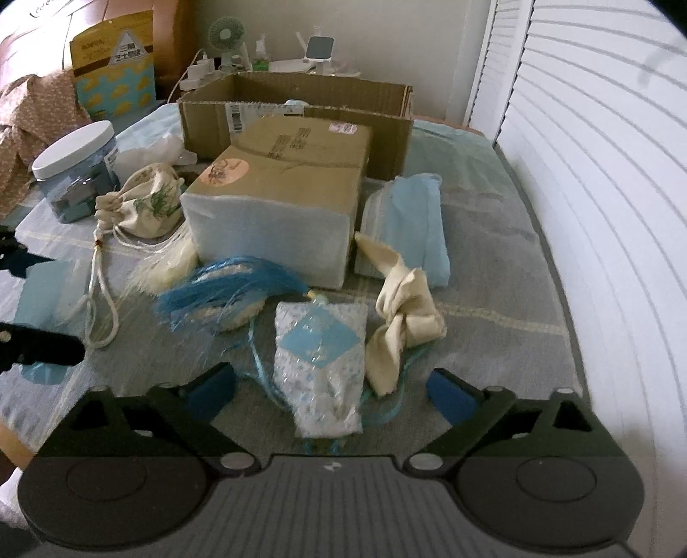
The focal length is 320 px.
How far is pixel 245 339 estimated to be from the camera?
6.59 inches

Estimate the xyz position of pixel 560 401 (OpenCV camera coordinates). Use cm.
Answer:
(6.5, 3.0, 7.1)

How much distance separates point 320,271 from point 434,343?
0.075m

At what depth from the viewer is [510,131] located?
375mm

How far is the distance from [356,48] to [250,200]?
35.90 inches

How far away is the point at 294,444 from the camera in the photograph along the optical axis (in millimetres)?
134

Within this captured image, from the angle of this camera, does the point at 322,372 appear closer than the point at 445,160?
Yes

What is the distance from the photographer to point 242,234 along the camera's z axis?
0.556 feet

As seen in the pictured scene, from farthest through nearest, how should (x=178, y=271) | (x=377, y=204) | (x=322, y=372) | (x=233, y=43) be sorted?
(x=233, y=43) → (x=377, y=204) → (x=178, y=271) → (x=322, y=372)

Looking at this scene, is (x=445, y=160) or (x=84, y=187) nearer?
(x=84, y=187)

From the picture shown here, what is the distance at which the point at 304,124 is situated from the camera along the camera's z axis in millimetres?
218

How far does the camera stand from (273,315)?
17.9cm

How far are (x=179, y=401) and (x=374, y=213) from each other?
163 millimetres

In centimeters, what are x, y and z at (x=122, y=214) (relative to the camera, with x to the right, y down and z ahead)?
(-16.4, -6.3, 20.6)

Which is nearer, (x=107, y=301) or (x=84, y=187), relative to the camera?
(x=107, y=301)

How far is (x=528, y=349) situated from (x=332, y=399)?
0.130 m

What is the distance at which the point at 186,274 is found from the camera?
0.587ft

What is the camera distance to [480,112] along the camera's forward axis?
2.162ft

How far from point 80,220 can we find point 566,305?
1.468 feet

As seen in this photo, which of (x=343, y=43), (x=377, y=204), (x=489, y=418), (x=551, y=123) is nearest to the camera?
(x=489, y=418)

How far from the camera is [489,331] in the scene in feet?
0.581

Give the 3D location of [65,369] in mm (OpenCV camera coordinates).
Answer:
(-167, 46, 144)

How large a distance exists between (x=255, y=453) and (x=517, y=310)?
0.592 ft
